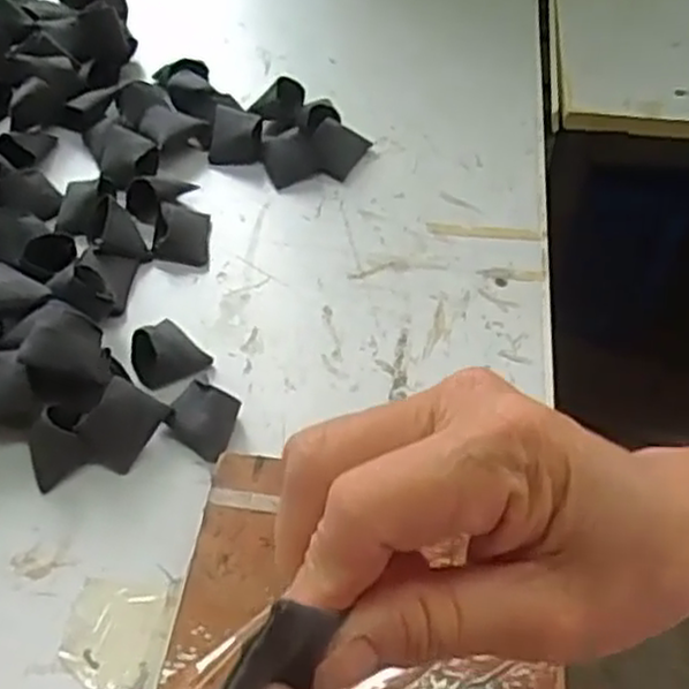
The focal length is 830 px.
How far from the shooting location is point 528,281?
0.541 metres

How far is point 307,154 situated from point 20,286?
0.217 metres

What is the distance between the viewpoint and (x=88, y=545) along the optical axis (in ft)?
1.435

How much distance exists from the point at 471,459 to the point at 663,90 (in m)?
0.585

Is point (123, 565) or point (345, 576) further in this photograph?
point (123, 565)

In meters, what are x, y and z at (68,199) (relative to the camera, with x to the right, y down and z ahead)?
(-0.190, -0.101, 0.582)

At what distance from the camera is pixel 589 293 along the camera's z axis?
3.643 feet

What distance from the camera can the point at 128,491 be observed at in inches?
17.91

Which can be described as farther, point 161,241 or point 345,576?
point 161,241

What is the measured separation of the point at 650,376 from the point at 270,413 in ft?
2.888

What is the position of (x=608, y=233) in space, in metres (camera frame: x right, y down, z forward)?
(0.330, -0.140, 1.016)

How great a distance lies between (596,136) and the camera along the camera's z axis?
0.665 m

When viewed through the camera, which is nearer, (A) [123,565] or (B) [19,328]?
(A) [123,565]

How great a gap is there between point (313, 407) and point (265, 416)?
2.9cm

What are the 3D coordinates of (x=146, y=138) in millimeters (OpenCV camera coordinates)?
(-141, -148, 599)

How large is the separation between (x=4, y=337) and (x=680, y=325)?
930 mm

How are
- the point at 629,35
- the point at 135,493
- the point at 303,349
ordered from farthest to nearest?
the point at 629,35
the point at 303,349
the point at 135,493

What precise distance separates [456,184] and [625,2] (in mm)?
284

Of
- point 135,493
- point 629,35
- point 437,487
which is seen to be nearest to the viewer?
point 437,487

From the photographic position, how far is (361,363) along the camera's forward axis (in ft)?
1.656

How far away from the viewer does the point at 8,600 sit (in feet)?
1.378

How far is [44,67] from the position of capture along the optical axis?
2.097 feet

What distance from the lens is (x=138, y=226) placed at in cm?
58.1
